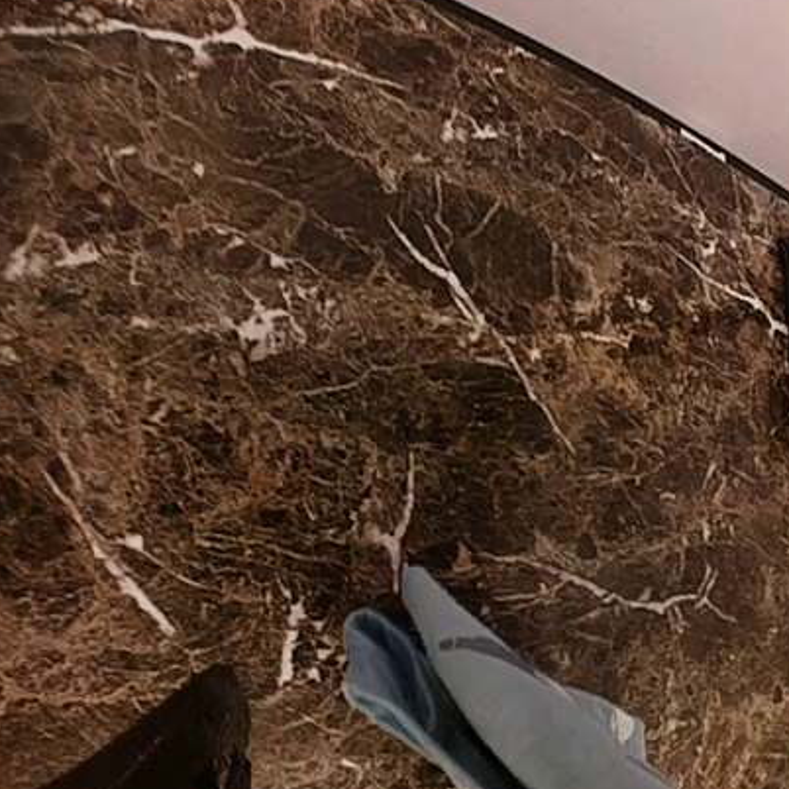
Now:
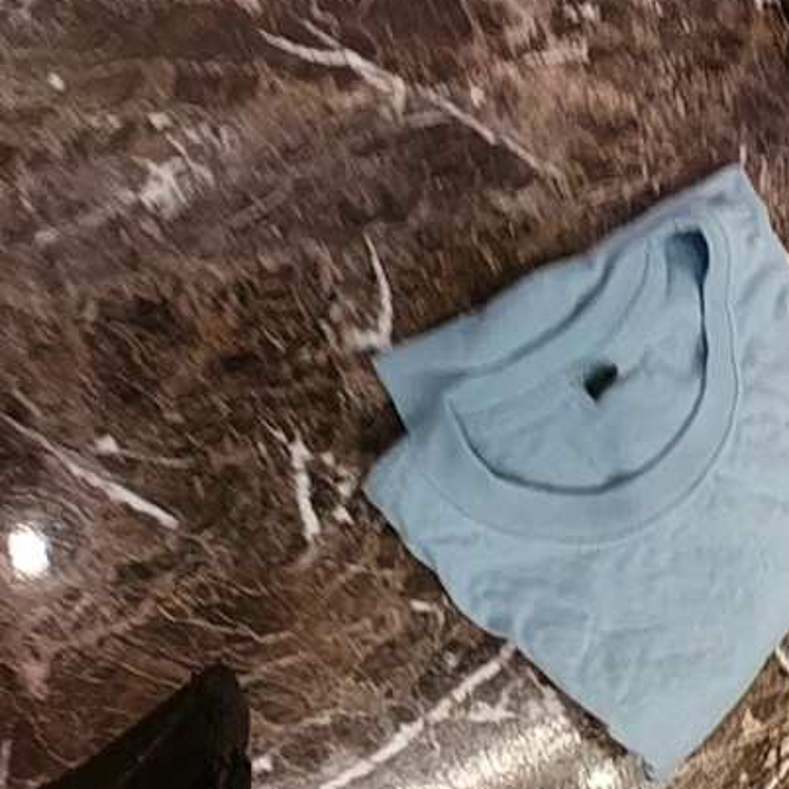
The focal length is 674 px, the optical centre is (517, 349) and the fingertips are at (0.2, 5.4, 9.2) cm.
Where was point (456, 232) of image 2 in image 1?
[479, 474]
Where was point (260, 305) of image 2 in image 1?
[307, 476]
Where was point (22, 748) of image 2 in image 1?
out of view
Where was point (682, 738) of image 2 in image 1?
out of view
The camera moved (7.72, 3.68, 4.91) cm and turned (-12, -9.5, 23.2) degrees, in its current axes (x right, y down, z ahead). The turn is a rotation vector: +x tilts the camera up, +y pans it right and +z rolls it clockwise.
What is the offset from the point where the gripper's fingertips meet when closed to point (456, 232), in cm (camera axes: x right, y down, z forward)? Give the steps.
In image 1: (479, 474)
Lens distortion: small
With the camera's turn undone = (479, 474) rotated by (12, 9.5, -23.2) degrees = (612, 318)
Disparity in x = 612 − 456 = 156 px
Pixels from centre = 612 − 517 = 95 px
Depth = (focal length × move right − pixels from centre × move ahead) / disparity = (674 × 7.72 − 95 × 4.91) / 156 = (5203.28 − 466.45) / 156 = 4736.83 / 156 = 30.4 cm
Right of the camera = (x − centre x) × depth / focal length = (456 − 517) × 30.4 / 674 = -2.8 cm
Down from the camera = (y − centre y) × depth / focal length = (232 − 349) × 30.4 / 674 = -5.3 cm
From the fingertips = (right, down, depth) − fingertips = (-2.8, -5.3, 30.4) − (0.2, 5.4, 9.2) = (-3.0, -10.7, 21.2) cm
If I closed now, would that point be between the fingertips? no
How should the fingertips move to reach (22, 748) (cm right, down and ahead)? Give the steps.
In image 1: out of view, so can't triangulate
Depth ≈ 18.2 cm
Right of the camera ≈ -19.5 cm
Down from the camera ≈ 15.7 cm
From the fingertips = (right, down, depth) − fingertips = (-19.5, 15.7, 18.2) − (0.2, 5.4, 9.2) = (-19.7, 10.3, 9.0) cm
If I closed now, would that point be between the fingertips? no
